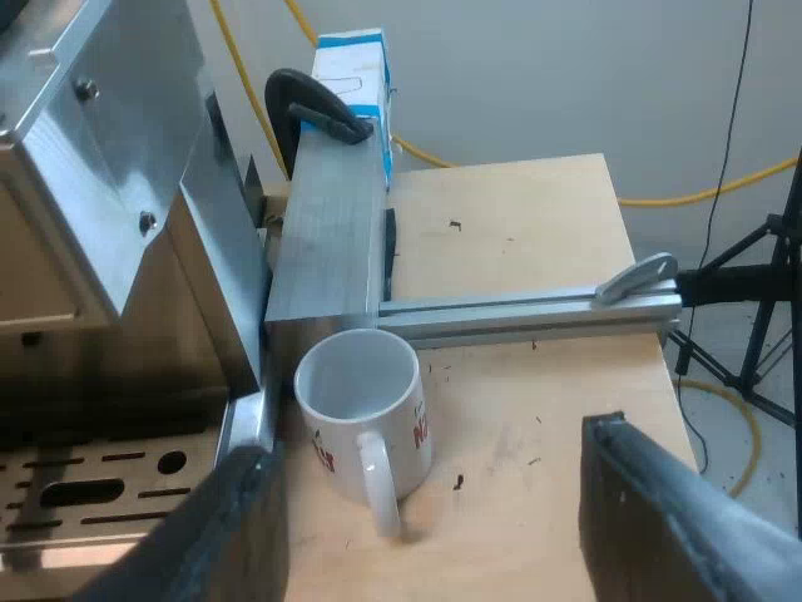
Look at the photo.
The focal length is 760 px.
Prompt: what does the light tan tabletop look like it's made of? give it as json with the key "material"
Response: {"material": "wood"}

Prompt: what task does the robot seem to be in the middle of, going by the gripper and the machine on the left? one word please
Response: coffee-making

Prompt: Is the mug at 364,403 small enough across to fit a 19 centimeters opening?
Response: yes

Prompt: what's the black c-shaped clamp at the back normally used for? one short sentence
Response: it's normally used to hold things tightly in place.

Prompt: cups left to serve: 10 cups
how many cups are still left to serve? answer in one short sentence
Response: there are 10 cups left to serve.

